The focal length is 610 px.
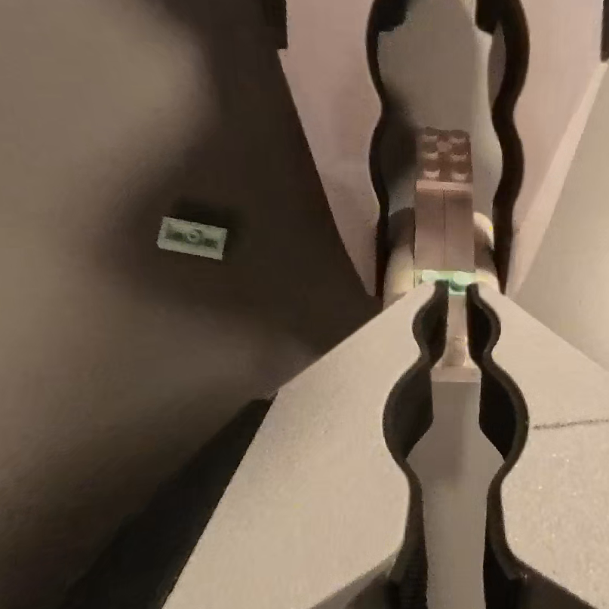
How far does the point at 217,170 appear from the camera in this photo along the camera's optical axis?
0.190 m

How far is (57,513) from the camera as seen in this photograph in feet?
0.498

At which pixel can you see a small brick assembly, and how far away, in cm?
(444, 222), 16.1 cm

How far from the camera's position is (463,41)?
0.223 m

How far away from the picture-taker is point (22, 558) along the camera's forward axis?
14.8 cm

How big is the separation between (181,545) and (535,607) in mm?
43

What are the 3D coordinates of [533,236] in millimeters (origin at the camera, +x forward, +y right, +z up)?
(154, 61, 18)

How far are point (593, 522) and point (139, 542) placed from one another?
5.6cm

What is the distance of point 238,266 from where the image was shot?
180mm

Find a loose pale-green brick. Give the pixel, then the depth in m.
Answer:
[194, 235], 0.177 m

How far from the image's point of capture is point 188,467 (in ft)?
0.295

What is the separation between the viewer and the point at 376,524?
0.244 ft

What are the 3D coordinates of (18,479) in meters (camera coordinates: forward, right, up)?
(0.154, -0.060, -0.040)

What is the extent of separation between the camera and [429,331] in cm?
11.9
